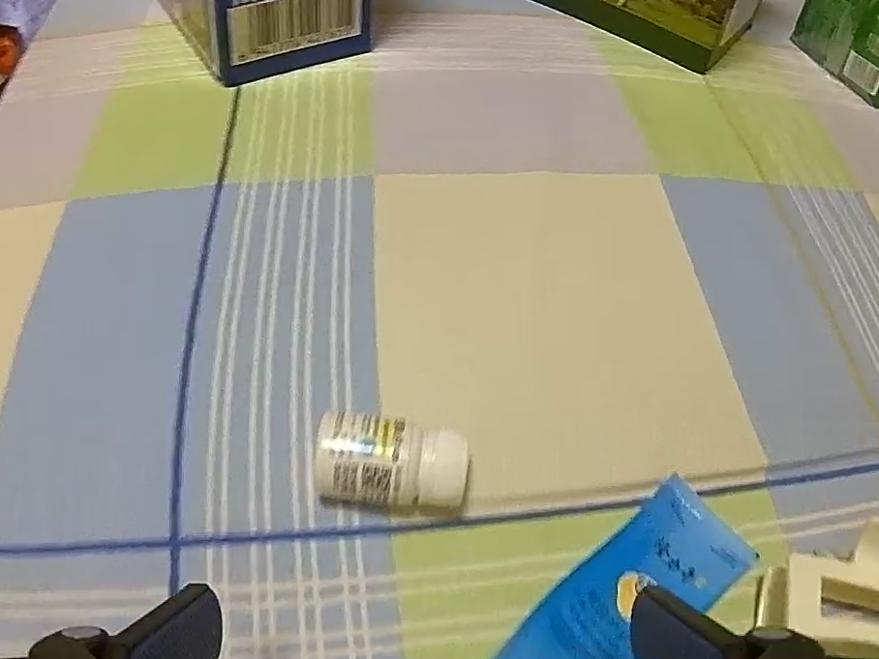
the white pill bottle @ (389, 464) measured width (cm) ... 3
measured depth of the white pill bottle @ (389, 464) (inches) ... 9
